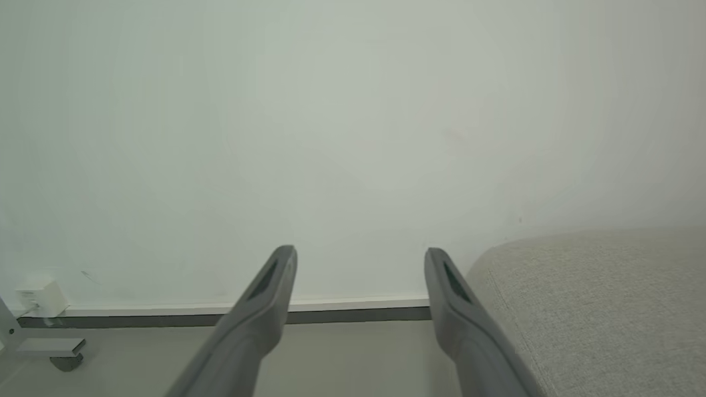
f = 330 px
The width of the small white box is nine centimetres.
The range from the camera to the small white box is seventy-eight centimetres.
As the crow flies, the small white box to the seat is one hundred sixteen centimetres.
